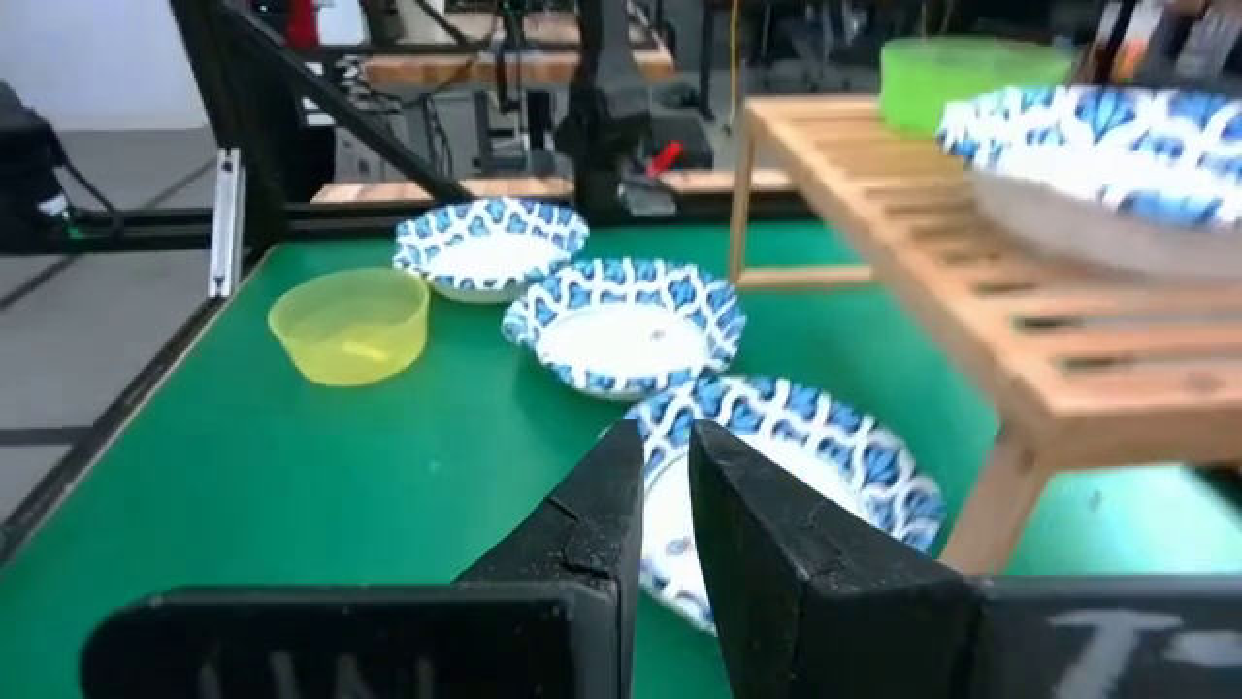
(1) Give me the width of the yellow plastic bowl @ (346, 323), please. In mm, please. Digits only.
Solution: 119
(2) Distance from the blue-patterned bowl @ (631, 323) to the yellow plastic bowl @ (346, 323)? In mm, please. Digits only.
Solution: 244
